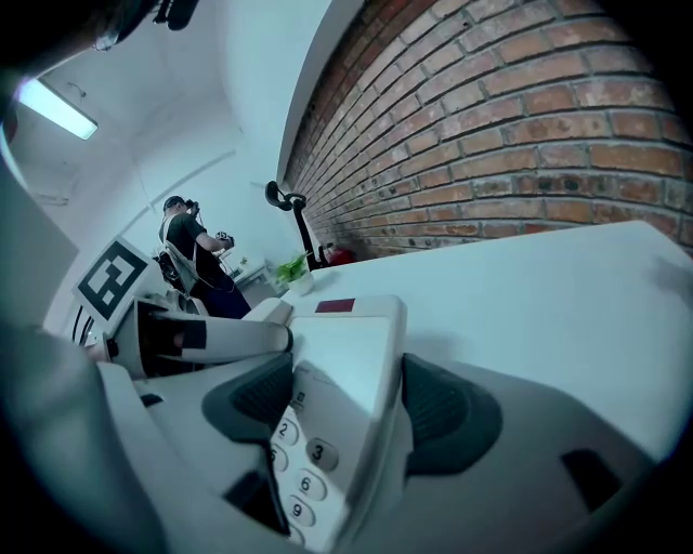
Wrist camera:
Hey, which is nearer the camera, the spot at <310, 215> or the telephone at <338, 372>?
The telephone at <338, 372>
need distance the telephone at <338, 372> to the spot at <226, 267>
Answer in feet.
~6.9 ft
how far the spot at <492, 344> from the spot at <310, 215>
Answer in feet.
~5.9 ft
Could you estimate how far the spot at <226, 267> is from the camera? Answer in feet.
~5.4 ft
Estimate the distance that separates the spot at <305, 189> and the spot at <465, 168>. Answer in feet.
~4.3 ft
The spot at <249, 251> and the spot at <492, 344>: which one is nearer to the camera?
The spot at <492, 344>
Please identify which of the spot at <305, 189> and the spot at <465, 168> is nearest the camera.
The spot at <465, 168>
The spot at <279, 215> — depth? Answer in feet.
~6.0 ft
